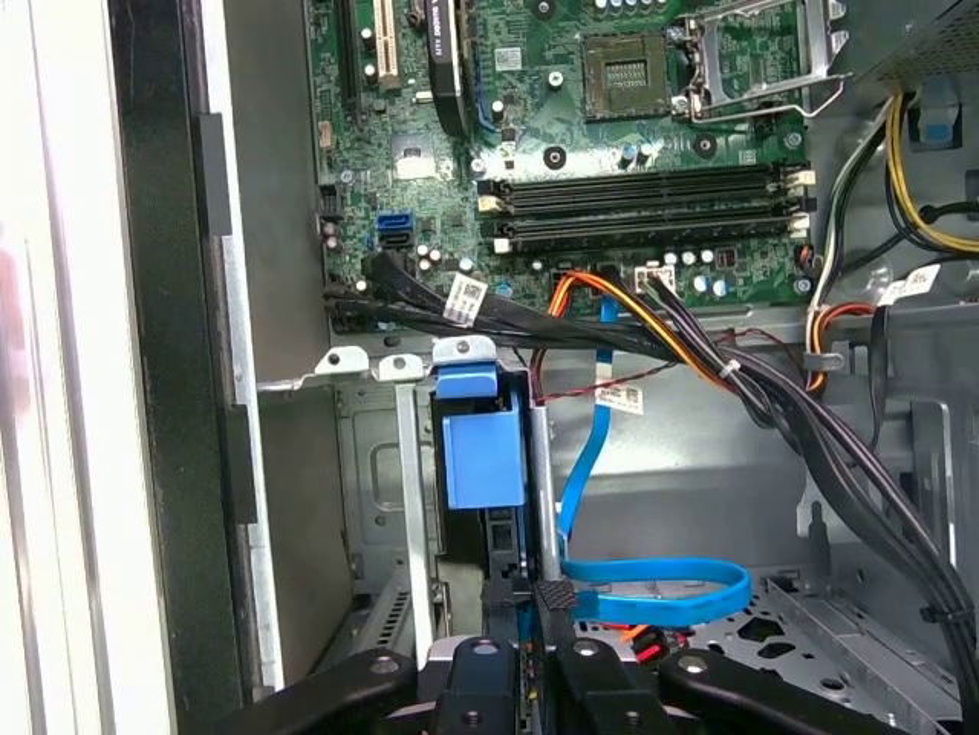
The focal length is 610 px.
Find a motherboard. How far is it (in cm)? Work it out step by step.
Location: (508, 144)
Endpoints: (317, 153), (805, 153)
Span in the image = 805 − 317 = 488 px
Actual span ≈ 24.6 cm
Depth = focal length × actual span ÷ span in the image = 610 × 24.6 ÷ 488 = 30.8 cm
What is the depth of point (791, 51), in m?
0.30
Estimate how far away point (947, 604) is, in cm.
19.0
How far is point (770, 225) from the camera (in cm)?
29.2
